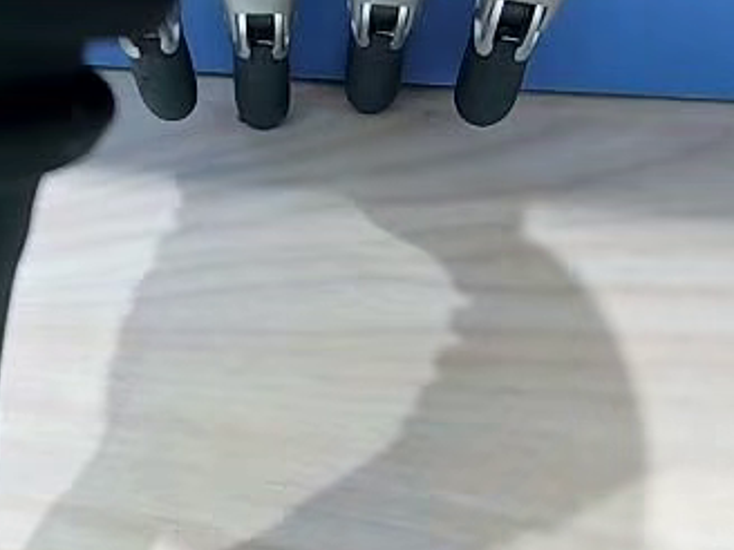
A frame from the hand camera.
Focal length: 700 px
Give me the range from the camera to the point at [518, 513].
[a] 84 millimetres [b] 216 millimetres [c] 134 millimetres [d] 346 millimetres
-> [c] 134 millimetres
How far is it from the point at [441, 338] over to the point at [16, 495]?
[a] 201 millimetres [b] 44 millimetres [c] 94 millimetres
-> [c] 94 millimetres
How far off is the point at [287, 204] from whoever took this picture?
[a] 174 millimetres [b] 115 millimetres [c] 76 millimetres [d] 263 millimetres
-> [a] 174 millimetres
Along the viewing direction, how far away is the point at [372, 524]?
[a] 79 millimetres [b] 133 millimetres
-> [b] 133 millimetres
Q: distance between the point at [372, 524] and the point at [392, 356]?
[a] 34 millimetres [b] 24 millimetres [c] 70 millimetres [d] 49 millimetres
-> [a] 34 millimetres
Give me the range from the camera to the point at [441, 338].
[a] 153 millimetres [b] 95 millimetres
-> [a] 153 millimetres
